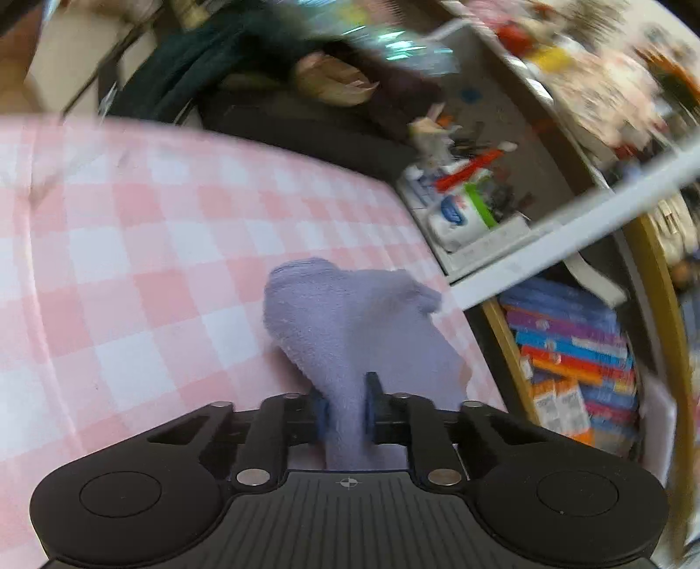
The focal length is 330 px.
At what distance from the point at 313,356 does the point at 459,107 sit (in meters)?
0.752

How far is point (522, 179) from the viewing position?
0.585 metres

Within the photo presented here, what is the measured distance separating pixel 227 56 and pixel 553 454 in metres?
0.308

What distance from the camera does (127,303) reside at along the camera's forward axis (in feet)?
0.332

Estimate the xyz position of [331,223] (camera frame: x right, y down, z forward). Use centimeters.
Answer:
(-1.5, -6.5, 25.9)

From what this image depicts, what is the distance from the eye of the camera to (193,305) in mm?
126

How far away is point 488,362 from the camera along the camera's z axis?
1.612 feet

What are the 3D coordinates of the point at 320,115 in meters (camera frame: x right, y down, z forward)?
(-0.029, -0.181, 0.277)

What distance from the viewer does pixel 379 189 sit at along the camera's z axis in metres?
0.411

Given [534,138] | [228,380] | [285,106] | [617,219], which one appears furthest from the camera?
[534,138]

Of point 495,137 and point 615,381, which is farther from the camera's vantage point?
point 495,137

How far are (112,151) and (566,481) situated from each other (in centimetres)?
20.6

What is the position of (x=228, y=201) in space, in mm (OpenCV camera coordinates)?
(-69, -58, 170)

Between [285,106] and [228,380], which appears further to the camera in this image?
[285,106]

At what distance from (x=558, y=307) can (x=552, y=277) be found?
0.050 metres

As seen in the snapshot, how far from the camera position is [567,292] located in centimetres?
44.9

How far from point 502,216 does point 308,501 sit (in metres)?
0.633

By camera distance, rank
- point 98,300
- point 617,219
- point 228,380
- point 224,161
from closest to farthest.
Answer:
point 98,300 < point 228,380 < point 224,161 < point 617,219

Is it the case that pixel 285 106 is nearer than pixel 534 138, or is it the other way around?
pixel 285 106

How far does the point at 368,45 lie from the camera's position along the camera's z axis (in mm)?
278

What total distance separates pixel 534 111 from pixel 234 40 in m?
0.530

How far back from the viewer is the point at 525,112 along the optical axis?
1.715 ft

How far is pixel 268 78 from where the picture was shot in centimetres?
24.9
